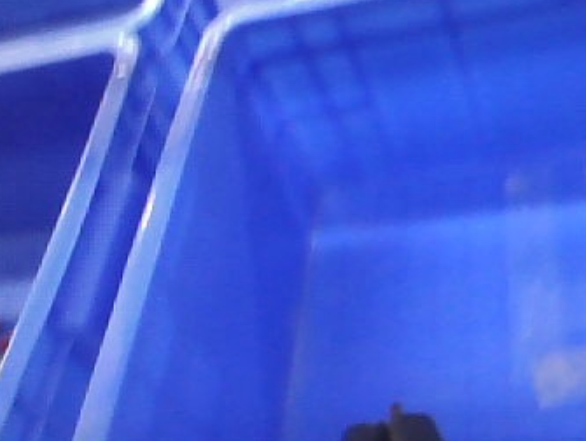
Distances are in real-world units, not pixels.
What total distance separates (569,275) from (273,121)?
210mm

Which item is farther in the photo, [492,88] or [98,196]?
[492,88]

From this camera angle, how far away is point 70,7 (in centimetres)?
92.0

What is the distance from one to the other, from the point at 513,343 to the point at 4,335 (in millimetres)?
362

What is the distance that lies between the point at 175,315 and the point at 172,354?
1.9cm

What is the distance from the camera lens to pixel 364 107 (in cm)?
55.2

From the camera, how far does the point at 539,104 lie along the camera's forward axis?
52.8 centimetres

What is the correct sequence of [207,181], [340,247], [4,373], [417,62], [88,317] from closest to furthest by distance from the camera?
[4,373], [88,317], [207,181], [417,62], [340,247]

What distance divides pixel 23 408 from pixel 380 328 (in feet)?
0.736

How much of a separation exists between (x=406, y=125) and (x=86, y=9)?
0.480 meters

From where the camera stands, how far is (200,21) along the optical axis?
0.619 metres

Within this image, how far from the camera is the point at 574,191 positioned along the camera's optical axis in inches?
21.05

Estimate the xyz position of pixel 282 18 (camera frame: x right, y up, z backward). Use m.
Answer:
(-0.006, 0.118, -0.511)

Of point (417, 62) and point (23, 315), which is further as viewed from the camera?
point (417, 62)

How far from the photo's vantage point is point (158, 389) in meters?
0.388

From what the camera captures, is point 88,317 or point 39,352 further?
point 88,317

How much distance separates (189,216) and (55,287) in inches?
3.07

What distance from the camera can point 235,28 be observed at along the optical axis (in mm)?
518

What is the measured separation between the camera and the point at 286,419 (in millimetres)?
501

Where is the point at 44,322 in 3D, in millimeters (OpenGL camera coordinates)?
(-106, -44, -383)

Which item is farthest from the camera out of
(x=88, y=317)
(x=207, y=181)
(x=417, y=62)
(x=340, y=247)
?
(x=340, y=247)

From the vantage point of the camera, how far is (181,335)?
1.357ft

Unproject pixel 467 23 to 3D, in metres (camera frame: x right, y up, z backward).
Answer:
(0.101, 0.114, -0.492)
